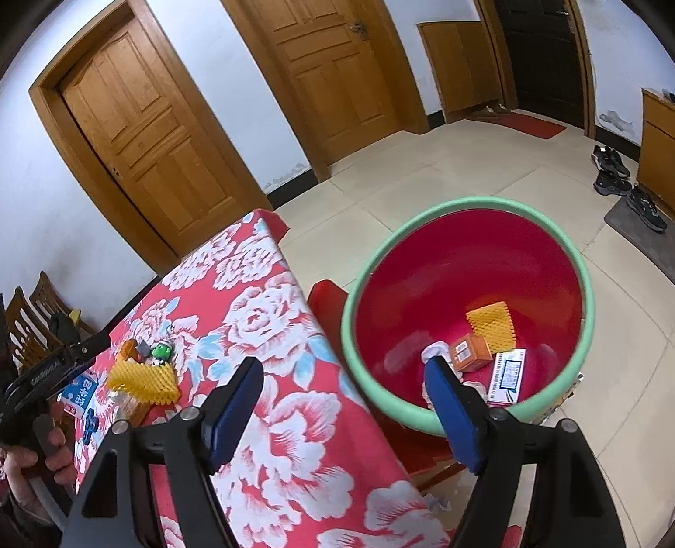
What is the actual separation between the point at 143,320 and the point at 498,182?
4.778ft

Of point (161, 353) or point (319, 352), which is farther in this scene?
point (161, 353)

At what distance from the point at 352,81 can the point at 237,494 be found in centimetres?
218.5

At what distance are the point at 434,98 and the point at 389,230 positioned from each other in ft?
4.526

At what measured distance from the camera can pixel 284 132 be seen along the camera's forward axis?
1503mm

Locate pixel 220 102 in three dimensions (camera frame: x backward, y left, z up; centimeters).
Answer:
(-123.4, 68.4, 101.7)

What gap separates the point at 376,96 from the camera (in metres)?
1.748

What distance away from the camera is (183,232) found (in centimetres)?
182.9

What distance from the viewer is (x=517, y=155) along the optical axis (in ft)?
3.965

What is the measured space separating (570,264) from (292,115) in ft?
5.521

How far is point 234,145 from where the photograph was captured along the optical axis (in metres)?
1.425

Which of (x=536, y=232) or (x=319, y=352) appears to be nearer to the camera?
(x=319, y=352)

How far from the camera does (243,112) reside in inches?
52.16

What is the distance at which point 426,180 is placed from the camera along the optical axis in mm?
1336

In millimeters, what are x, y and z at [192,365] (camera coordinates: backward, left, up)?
(-249, 159, -97)

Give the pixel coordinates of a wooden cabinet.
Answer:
(665,149)

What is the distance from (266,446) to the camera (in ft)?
0.521

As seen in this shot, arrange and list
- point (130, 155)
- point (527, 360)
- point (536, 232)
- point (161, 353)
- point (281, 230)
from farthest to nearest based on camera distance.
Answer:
point (130, 155)
point (281, 230)
point (527, 360)
point (161, 353)
point (536, 232)
